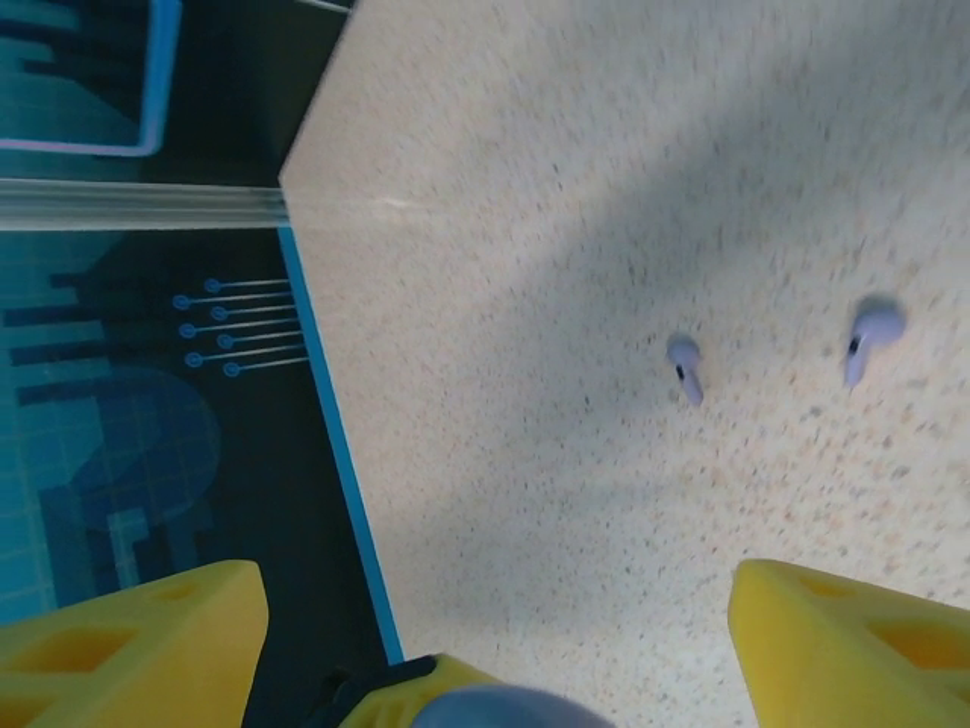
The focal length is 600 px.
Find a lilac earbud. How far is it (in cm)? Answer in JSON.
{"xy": [682, 348], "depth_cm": 29.5}
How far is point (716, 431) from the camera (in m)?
0.29
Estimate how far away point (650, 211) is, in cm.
30.8
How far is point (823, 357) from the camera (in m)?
0.25
